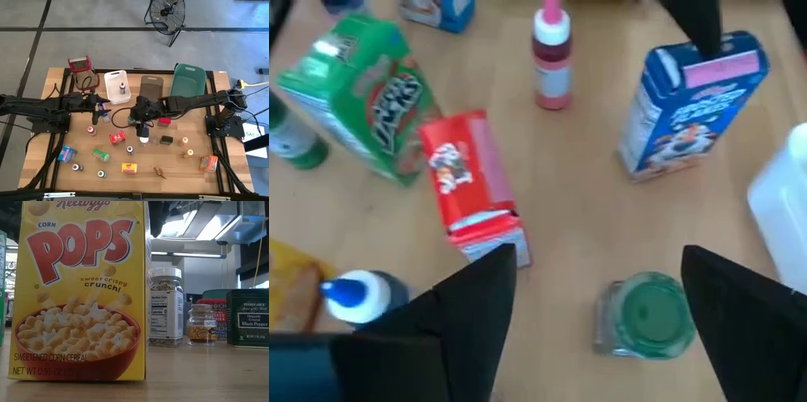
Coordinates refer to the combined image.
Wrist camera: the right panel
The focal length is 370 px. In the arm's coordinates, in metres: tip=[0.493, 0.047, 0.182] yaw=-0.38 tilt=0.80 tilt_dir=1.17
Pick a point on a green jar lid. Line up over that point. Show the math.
Green jar lid: pixel (650, 315)
Spot straight below the gripper: (577, 327)
Offset right in the image ≈ 0.033 m
Offset up in the image ≈ -0.004 m
Image right, in the arm's axes = (cos(yaw), sin(yaw)) = (cos(-0.38), sin(-0.38)) = (0.929, -0.371)
Image up, in the arm's axes = (-sin(yaw), cos(yaw)) = (0.371, 0.929)
Move = offset right × image right + offset up × image up = 0.033 × (0.929, -0.371) + (-0.004) × (0.371, 0.929) = (0.029, -0.016) m
Target = tip + move = (0.493, 0.047) + (0.029, -0.016) = (0.522, 0.031) m
Length of the move = √(0.029² + (-0.016)²) = 0.033 m
Already lined up (within 0.02 m)? 0.033 ≥ 0.02, so no
